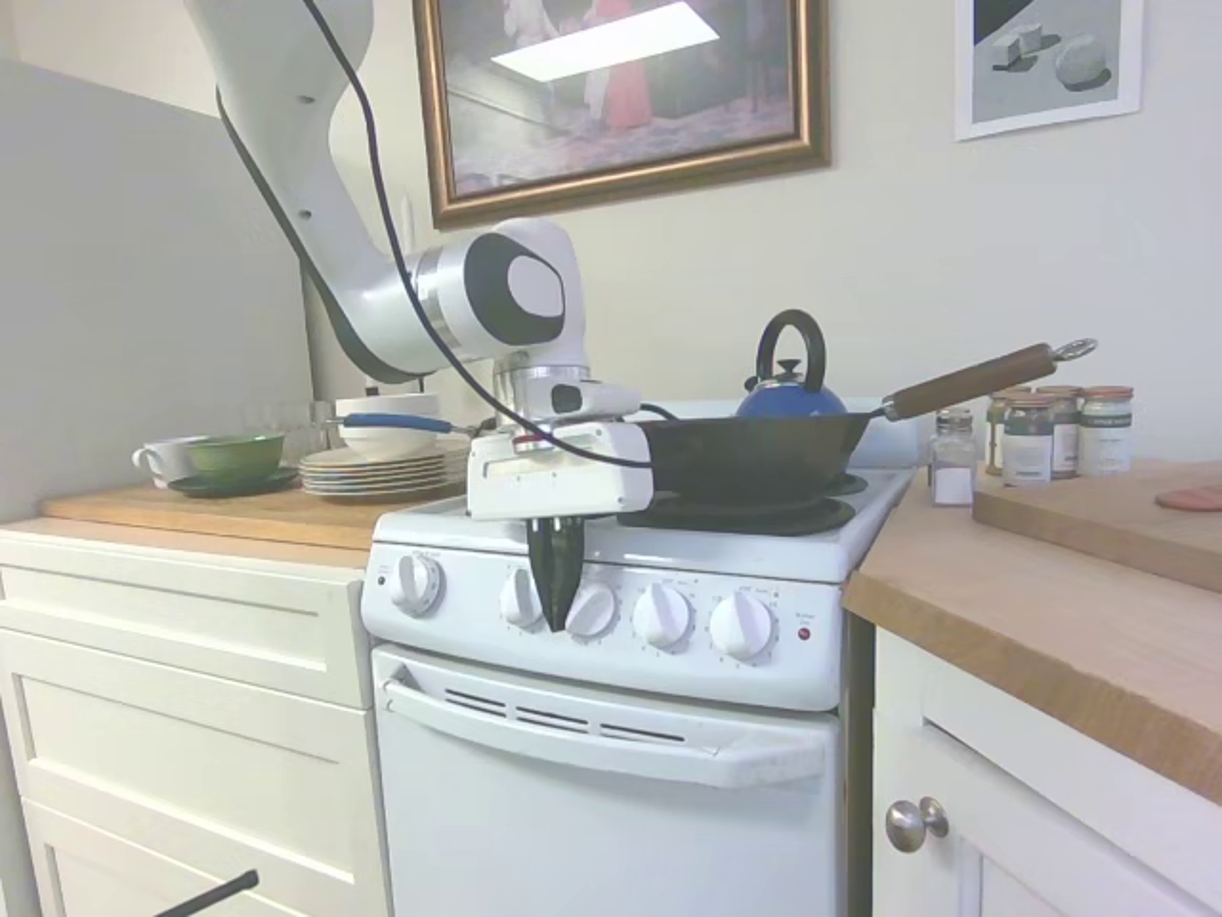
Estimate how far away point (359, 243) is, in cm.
59.4
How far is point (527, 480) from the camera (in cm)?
65.7
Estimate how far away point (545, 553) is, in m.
0.654
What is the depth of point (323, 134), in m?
0.540
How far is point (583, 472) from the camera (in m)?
0.612
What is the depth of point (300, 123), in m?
0.496
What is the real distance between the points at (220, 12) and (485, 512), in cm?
41.7
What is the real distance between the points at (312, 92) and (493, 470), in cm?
33.4
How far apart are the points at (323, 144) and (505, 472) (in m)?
0.297
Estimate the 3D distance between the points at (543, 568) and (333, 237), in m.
0.313
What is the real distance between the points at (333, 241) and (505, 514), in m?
0.266
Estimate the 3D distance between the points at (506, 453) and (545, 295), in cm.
15.8
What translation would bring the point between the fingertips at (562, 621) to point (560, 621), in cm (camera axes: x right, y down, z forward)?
-0.1, -0.3, -1.4
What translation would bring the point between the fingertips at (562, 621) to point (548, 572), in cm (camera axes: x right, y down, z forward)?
-1.1, -4.4, -0.3
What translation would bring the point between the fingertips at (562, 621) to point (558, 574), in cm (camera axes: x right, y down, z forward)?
-0.2, -4.3, -1.3
